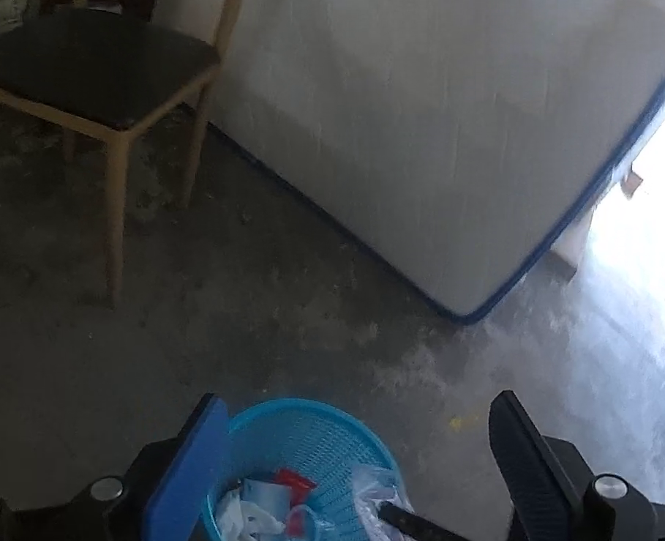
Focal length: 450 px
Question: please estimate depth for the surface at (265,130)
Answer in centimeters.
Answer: About 117.0 centimetres.

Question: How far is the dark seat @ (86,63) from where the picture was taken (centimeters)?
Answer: About 57.0 centimetres.

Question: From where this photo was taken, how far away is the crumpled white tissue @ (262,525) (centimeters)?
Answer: About 55.6 centimetres.

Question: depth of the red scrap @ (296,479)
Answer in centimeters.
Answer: About 63.5 centimetres.

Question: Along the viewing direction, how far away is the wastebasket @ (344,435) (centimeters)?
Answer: About 57.1 centimetres.

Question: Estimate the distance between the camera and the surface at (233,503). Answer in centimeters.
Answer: About 56.2 centimetres.

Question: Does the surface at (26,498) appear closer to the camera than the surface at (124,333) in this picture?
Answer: Yep.

